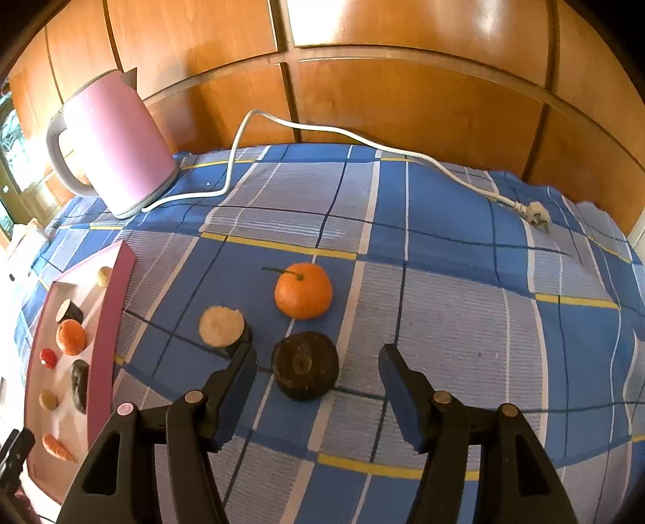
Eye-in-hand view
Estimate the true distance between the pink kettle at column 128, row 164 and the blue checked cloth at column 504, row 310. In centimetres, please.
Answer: 47.1 centimetres
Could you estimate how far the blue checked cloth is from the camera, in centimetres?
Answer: 15.9 centimetres
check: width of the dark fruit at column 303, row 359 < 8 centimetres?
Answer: Yes
